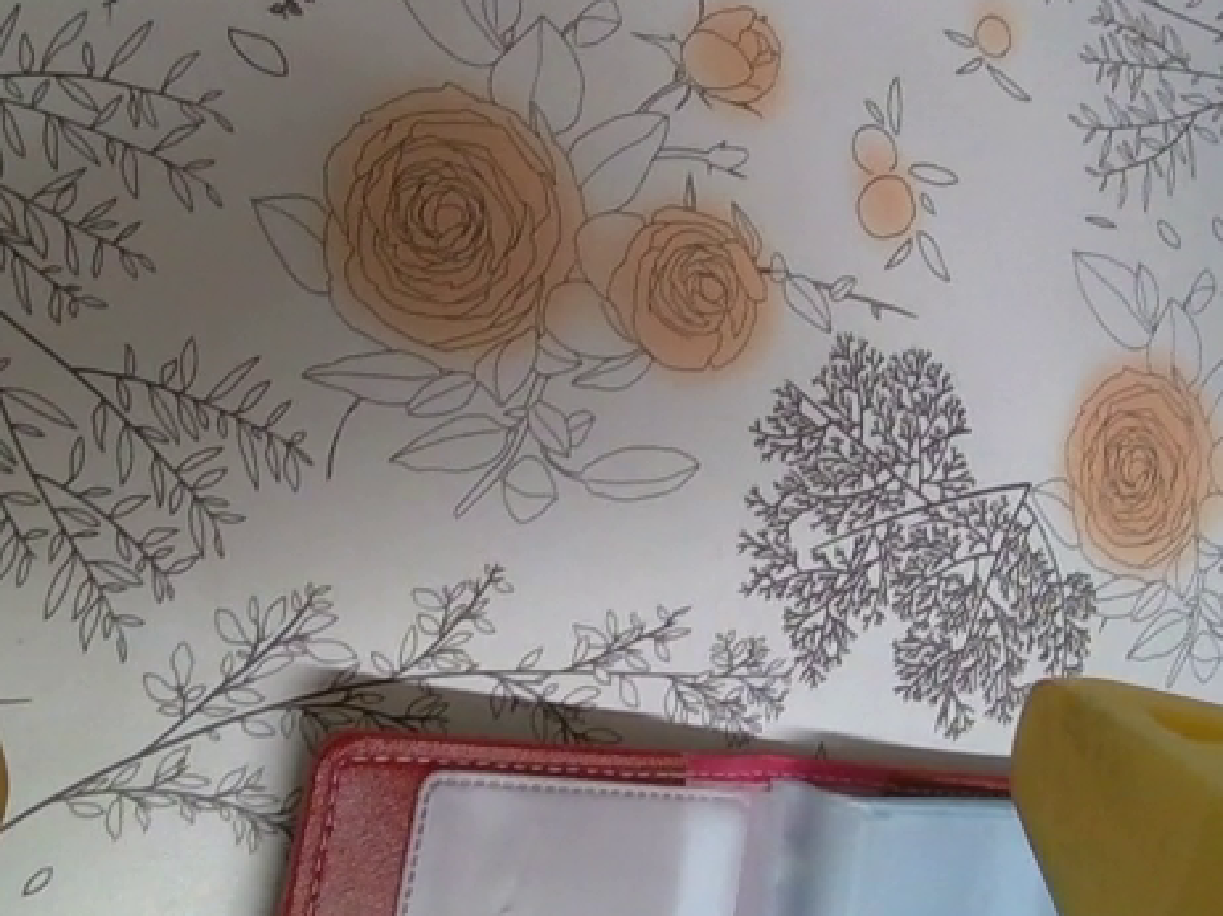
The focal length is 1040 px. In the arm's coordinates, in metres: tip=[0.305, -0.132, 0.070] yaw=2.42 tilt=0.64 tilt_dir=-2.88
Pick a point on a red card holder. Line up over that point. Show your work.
Red card holder: pixel (366, 782)
Spot straight below the gripper: (357, 623)
Gap right in the image ≈ 0.001 m
Gap up in the image ≈ -0.021 m
Image right, in the arm's axes = (cos(yaw), sin(yaw)) = (cos(2.42), sin(2.42)) = (-0.751, 0.661)
Image up, in the arm's axes = (-sin(yaw), cos(yaw)) = (-0.661, -0.751)
Move = gap right · image right + gap up · image up = 0.001 · (-0.751, 0.661) + (-0.021) · (-0.661, -0.751) = (0.013, 0.016) m
Goal = tip + move = (0.305, -0.132) + (0.013, 0.016) = (0.318, -0.116) m
Length of the move = √(0.013² + 0.016²) = 0.021 m
Already lined up (within 0.02 m)? 0.021 ≥ 0.02, so no
